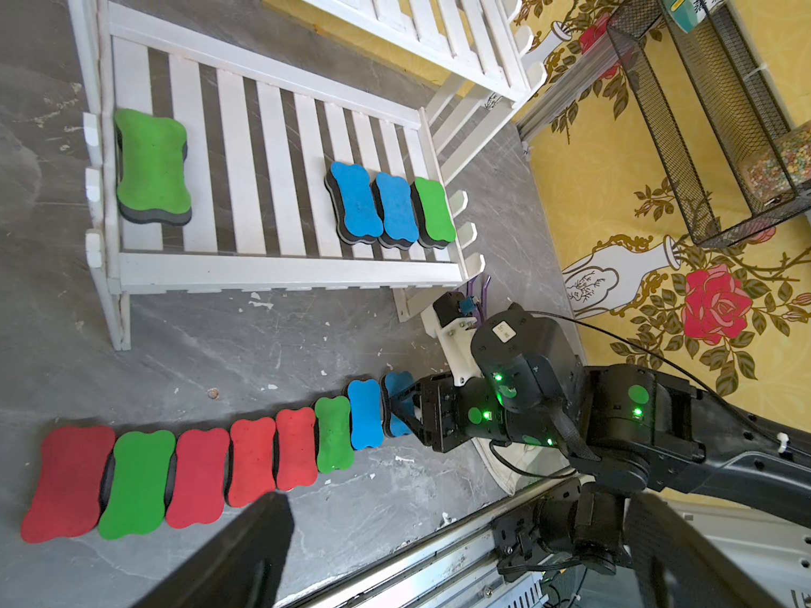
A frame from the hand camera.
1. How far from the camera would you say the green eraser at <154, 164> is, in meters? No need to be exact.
approx. 0.24 meters
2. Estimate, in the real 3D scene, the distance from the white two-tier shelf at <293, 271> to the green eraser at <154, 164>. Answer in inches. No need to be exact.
approx. 4 inches
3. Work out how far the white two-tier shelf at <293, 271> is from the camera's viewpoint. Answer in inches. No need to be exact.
approx. 11 inches
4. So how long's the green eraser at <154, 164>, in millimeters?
approx. 72 millimeters
